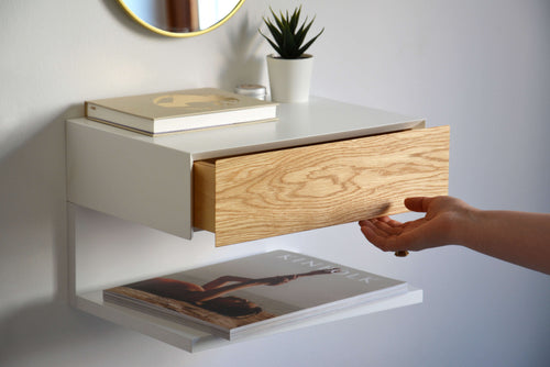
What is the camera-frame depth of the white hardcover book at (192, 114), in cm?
203.7
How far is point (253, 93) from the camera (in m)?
2.23
